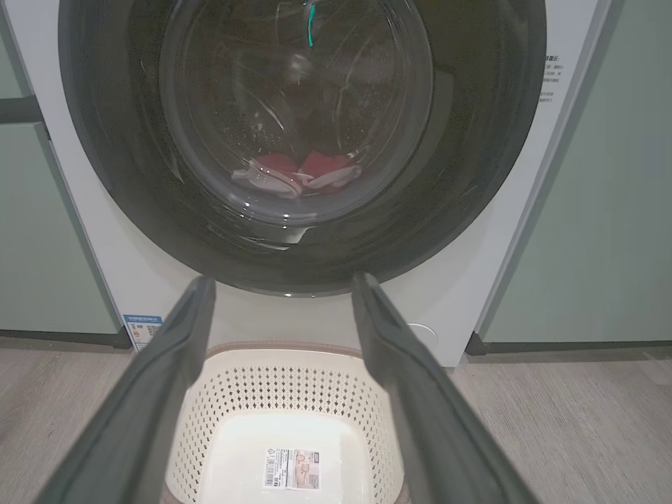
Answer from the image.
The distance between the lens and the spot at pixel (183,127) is 16 inches.
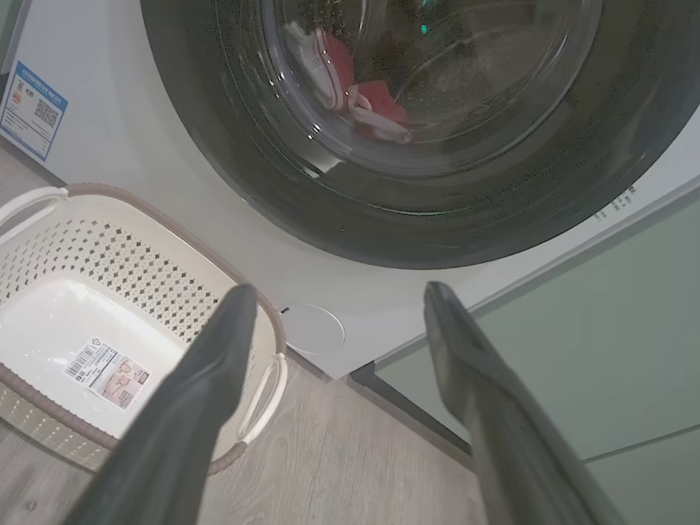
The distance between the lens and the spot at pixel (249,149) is 18 inches.
